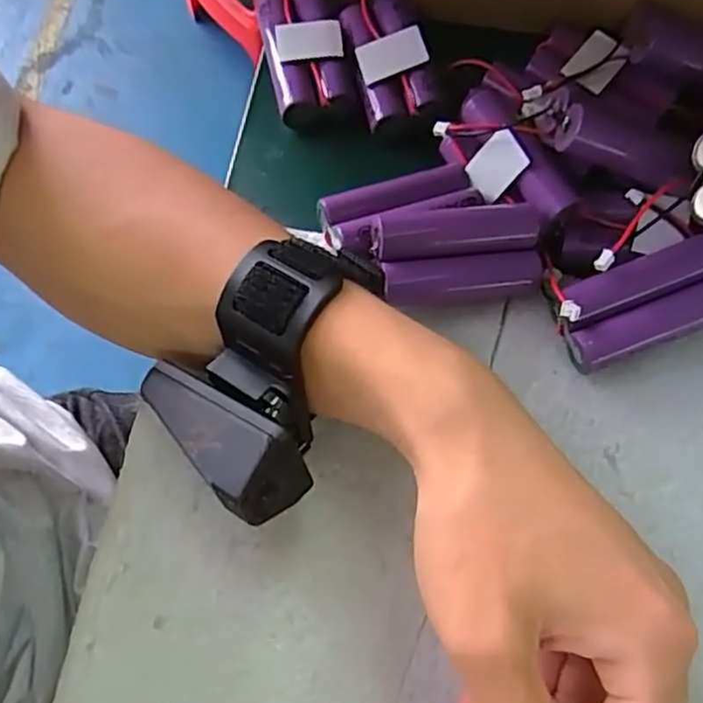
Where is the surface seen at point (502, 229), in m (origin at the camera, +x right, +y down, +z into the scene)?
(0.061, -0.047, 0.270)

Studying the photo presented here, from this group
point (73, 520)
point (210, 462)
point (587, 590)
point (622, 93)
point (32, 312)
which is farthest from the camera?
point (32, 312)

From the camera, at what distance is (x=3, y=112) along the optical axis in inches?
10.04

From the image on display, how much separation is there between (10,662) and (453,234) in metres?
0.305

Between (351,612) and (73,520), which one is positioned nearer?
(351,612)

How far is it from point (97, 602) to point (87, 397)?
278mm

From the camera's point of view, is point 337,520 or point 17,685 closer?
point 337,520

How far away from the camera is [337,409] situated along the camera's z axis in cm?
22.0

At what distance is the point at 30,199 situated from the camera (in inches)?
10.13

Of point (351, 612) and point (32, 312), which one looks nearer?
point (351, 612)

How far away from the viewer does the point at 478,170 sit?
0.292 m

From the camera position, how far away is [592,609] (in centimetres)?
15.8

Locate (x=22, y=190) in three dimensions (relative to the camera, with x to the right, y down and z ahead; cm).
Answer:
(-12.3, -5.8, 25.8)

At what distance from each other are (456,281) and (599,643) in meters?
0.153

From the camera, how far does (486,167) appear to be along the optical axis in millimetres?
288

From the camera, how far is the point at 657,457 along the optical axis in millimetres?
254

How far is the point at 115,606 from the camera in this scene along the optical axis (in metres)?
0.237

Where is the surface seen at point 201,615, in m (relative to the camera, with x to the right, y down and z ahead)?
(-0.056, 0.099, 0.235)

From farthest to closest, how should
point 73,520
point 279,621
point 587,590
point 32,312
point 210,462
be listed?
point 32,312, point 73,520, point 279,621, point 210,462, point 587,590

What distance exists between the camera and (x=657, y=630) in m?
0.156

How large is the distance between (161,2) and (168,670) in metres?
1.355

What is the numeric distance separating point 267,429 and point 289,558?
6.4 centimetres

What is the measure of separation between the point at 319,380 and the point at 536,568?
9.1 centimetres
